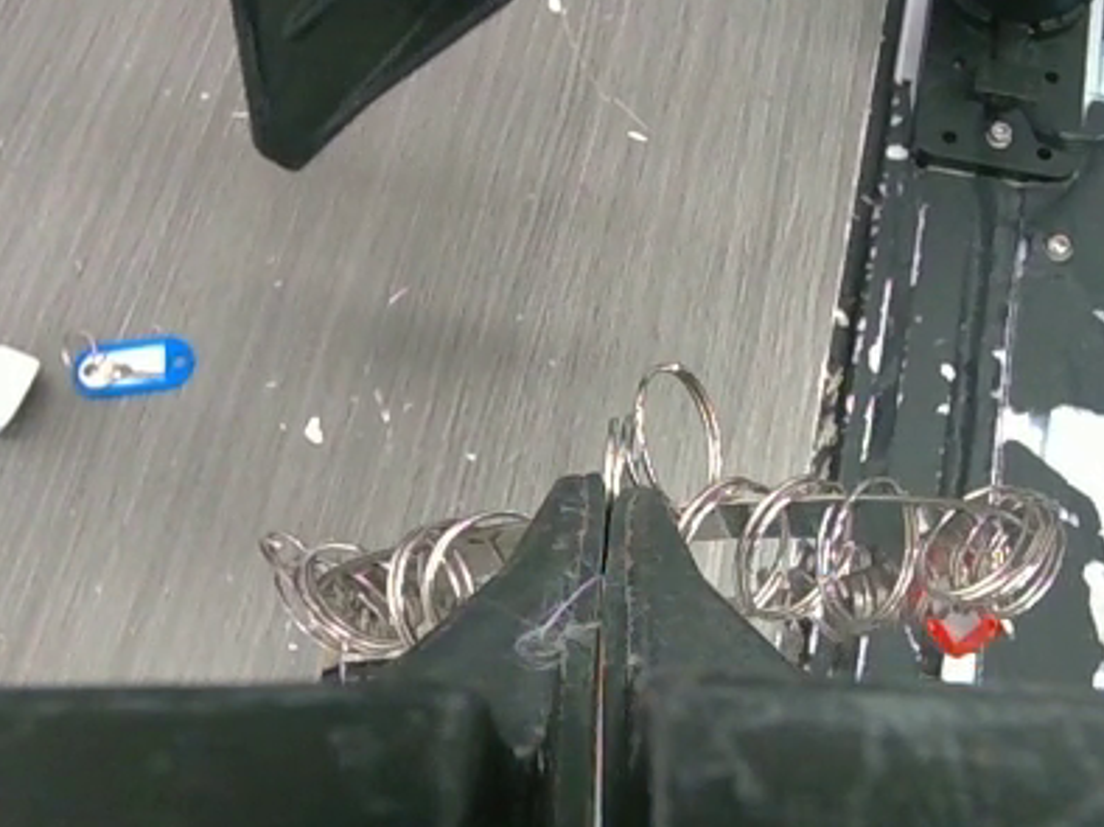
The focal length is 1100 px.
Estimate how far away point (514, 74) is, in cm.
48.8
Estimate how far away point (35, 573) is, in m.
0.408
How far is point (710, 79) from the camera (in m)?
0.485
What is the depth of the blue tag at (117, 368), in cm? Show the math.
Actual size ≈ 4.9 cm
Edge pixels: (72, 374), (195, 360)
Apparent size = √((195 − 72)² + (374 − 360)²) = 124 px
Depth = focal length × actual size / apparent size = 1100 × 4.9 / 124 = 43.5 cm
